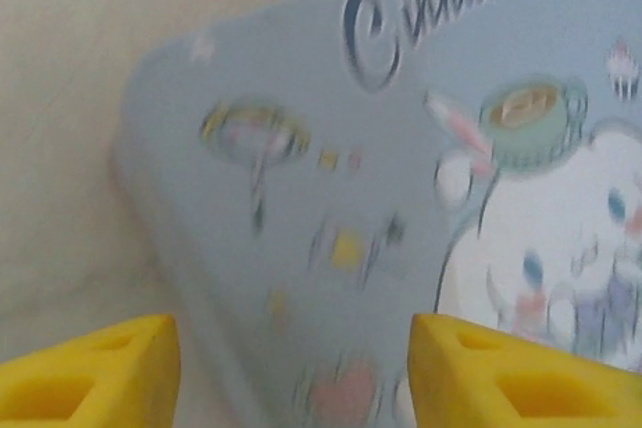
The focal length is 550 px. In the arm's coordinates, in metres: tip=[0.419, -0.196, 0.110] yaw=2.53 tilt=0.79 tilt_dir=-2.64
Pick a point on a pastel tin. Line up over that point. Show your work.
Pastel tin: pixel (409, 150)
Where the gripper would land: (269, 337)
Offset right in the image ≈ 0.032 m
Offset up in the image ≈ 0.038 m
Image right, in the arm's axes = (cos(yaw), sin(yaw)) = (cos(2.53), sin(2.53)) = (-0.819, 0.574)
Image up, in the arm's axes = (-sin(yaw), cos(yaw)) = (-0.574, -0.819)
Move = offset right · image right + offset up · image up = 0.032 · (-0.819, 0.574) + 0.038 · (-0.574, -0.819) = (-0.048, -0.013) m
New position = tip + move = (0.419, -0.196) + (-0.048, -0.013) = (0.371, -0.209) m
Length of the move = √((-0.048)² + (-0.013)²) = 0.050 m
Lined up already (within 0.02 m)? 0.050 ≥ 0.02, so no
